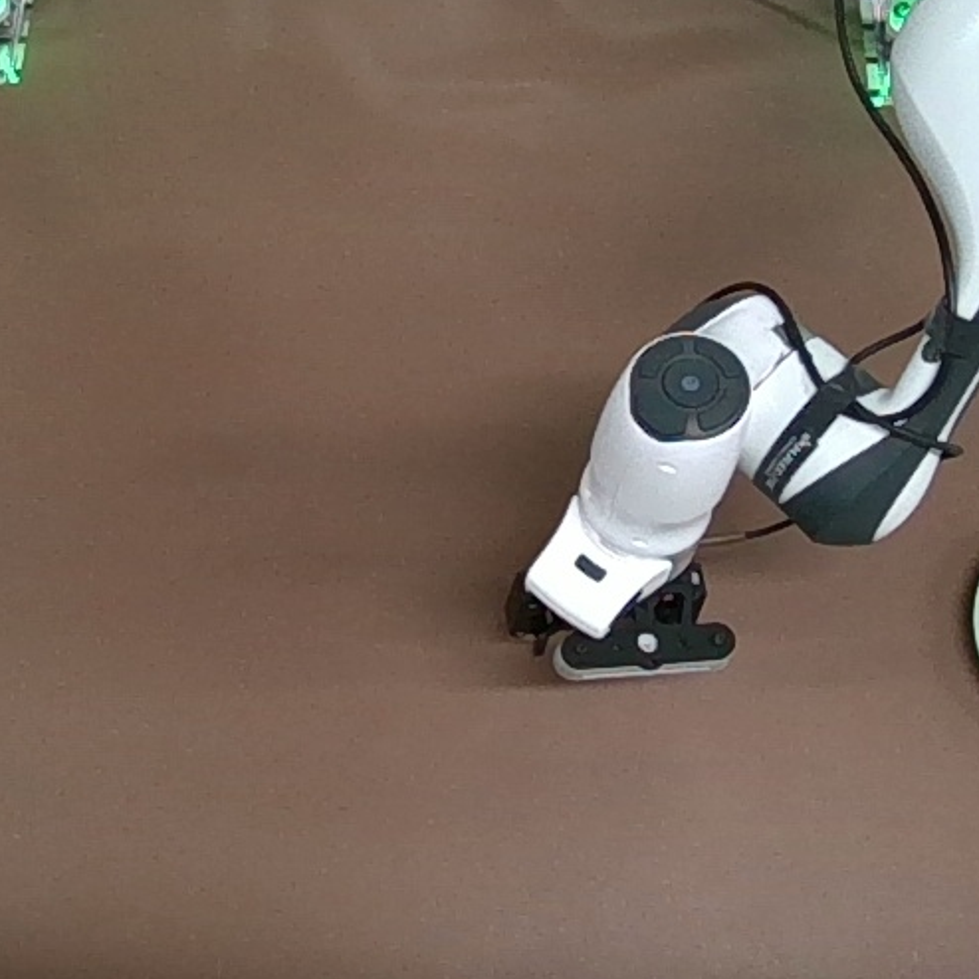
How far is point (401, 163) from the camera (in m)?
1.22
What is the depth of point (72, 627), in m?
1.08
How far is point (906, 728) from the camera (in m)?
1.05
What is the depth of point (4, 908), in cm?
100.9
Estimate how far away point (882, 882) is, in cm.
101.6
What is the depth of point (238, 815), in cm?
103.0
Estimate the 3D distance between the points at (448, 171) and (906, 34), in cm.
57.1
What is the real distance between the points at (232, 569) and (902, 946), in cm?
61.5
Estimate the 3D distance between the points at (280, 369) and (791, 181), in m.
0.51
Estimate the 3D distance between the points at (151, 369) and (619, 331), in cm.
42.3
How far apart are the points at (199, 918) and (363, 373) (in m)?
0.48
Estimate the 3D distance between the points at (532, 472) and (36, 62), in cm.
63.6
